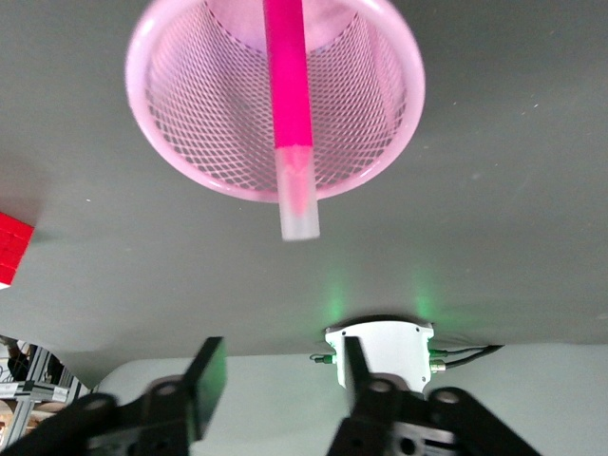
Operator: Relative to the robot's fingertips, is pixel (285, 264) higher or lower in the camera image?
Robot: Pixel (285, 264) is higher in the camera image.
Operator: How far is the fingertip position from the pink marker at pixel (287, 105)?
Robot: Around 112 millimetres to the pink marker at pixel (287, 105).
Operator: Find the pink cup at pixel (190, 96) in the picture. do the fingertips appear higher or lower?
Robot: In the picture, the fingertips appear lower than the pink cup at pixel (190, 96).
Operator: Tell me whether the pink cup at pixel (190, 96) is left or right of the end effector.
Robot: Left, judging by the image.
